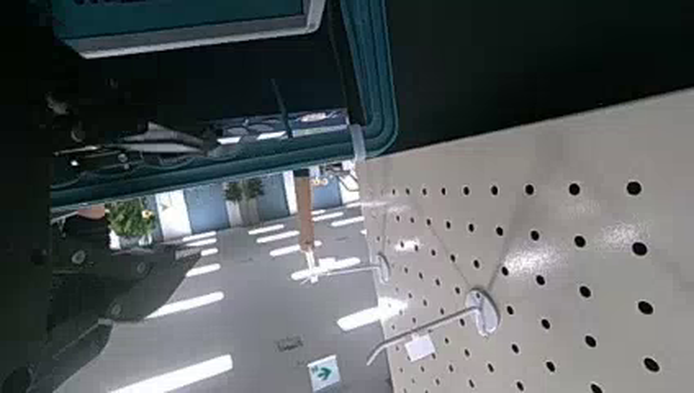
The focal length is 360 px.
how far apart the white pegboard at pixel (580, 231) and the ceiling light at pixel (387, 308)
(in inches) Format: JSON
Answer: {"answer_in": 11.7}
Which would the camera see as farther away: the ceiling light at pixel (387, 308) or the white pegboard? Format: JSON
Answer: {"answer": "ceiling light"}
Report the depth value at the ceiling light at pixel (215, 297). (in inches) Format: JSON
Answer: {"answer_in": 153.7}
